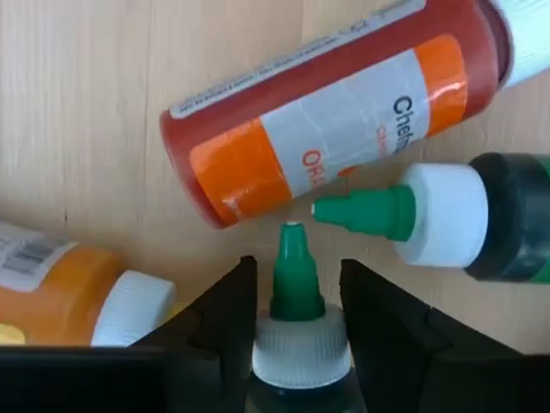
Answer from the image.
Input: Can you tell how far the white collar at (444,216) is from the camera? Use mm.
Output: 90
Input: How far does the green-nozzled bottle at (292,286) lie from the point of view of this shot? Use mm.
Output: 97
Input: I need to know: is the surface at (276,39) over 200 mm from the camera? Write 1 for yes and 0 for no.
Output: 0
